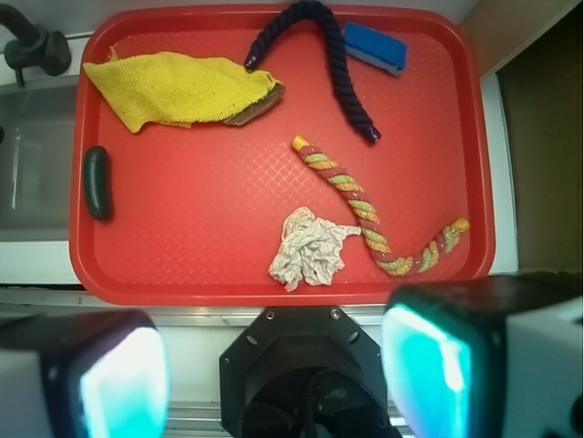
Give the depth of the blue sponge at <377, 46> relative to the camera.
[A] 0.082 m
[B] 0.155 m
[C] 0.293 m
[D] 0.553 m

[C] 0.293 m

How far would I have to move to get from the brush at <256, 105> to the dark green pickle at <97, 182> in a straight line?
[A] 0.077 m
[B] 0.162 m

[B] 0.162 m

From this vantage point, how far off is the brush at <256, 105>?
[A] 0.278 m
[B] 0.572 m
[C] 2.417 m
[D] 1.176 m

[A] 0.278 m

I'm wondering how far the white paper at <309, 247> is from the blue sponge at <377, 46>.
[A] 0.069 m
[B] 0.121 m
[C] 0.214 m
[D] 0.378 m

[C] 0.214 m

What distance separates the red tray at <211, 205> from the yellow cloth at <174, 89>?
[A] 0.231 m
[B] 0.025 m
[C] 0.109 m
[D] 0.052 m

[C] 0.109 m

